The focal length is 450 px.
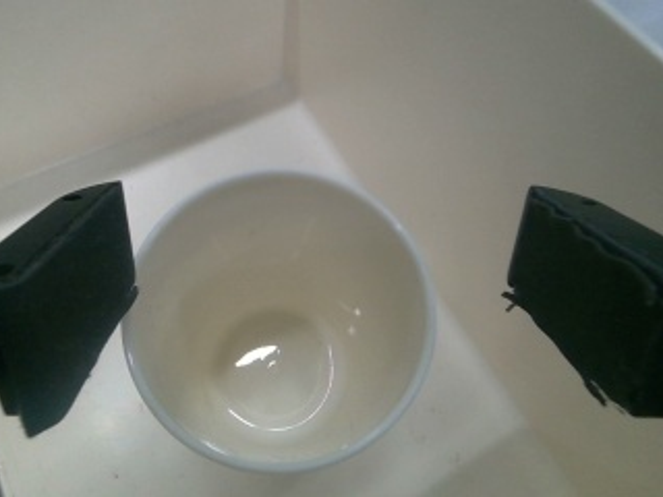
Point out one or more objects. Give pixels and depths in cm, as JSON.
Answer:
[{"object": "cream cup", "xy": [276, 319], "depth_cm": 19.4}]

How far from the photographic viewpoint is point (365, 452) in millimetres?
186

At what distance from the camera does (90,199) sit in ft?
0.262

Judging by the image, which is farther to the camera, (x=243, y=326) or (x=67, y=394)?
(x=243, y=326)

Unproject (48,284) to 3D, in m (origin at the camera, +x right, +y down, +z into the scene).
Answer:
(-0.044, 0.006, 0.065)

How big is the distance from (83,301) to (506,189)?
0.136 metres

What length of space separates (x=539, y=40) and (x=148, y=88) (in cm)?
17.6

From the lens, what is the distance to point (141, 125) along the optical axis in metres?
0.232

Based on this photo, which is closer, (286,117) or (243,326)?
(243,326)

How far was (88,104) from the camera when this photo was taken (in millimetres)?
206

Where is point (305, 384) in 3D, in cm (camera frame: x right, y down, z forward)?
(-1.1, 5.6, 18.7)

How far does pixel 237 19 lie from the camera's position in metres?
0.215

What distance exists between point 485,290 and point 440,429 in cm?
6.2

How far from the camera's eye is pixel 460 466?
0.189 meters

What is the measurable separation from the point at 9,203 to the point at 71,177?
32mm

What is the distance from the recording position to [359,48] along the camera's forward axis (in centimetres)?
19.4

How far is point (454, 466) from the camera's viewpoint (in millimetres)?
189

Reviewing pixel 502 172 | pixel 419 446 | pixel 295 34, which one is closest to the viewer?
pixel 502 172
